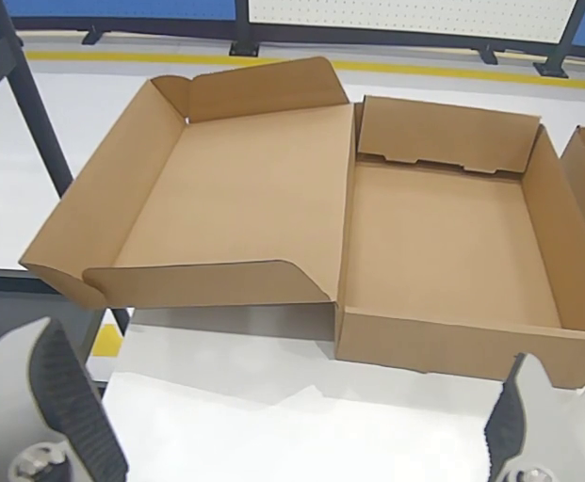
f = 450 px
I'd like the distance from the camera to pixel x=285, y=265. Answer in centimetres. 30.3 centimetres
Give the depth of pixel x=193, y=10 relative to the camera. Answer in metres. 2.137 metres
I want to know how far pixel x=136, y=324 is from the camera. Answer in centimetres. 39.1 centimetres
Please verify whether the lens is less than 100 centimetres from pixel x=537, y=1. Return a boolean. false
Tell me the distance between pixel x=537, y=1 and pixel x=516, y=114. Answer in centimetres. 194.6 centimetres
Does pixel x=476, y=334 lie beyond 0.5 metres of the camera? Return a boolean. false
